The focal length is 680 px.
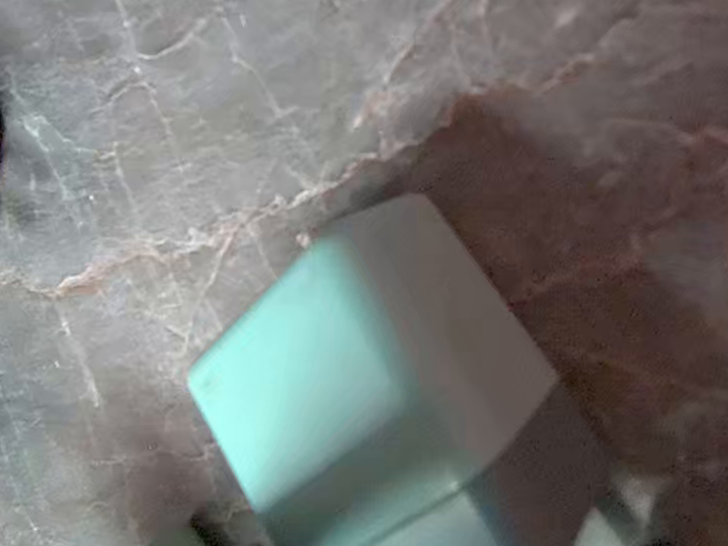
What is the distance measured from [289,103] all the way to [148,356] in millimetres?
64

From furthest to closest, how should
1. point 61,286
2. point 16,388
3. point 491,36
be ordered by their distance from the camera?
1. point 16,388
2. point 61,286
3. point 491,36

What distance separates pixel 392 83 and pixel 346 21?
0.011 m

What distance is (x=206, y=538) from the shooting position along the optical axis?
0.154 metres

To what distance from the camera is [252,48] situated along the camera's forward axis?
0.368 ft

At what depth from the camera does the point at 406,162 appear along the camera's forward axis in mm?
102

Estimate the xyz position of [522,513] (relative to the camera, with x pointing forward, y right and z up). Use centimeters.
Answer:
(8.0, 1.9, -2.6)

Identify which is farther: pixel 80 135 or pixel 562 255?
pixel 80 135

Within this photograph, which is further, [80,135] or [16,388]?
[16,388]

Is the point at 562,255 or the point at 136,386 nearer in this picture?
the point at 562,255

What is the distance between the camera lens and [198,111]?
0.403 ft

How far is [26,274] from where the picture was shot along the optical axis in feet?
0.541

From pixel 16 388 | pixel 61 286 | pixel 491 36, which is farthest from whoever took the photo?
pixel 16 388

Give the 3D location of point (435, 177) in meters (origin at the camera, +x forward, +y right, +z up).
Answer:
(0.100, 0.011, 0.014)

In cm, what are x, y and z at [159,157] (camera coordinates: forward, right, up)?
(13.2, -3.8, 2.1)

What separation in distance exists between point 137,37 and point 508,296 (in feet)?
0.264

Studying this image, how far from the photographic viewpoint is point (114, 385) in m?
0.158

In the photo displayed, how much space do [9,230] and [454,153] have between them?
0.114 m

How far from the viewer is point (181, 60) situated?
4.80 inches

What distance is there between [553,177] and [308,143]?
4.1 cm

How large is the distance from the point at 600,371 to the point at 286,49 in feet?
0.219

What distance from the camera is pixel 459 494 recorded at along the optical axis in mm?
79

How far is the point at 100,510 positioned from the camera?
0.570 feet
